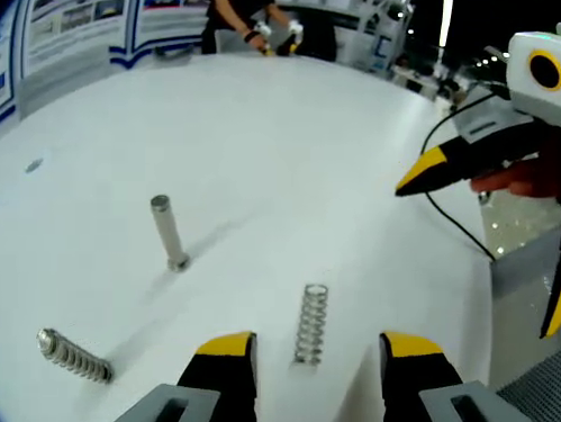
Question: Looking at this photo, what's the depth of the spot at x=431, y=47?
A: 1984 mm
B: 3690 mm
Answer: B

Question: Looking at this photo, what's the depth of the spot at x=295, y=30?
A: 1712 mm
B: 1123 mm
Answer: B

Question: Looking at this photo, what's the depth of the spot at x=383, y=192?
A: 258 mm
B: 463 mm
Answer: A

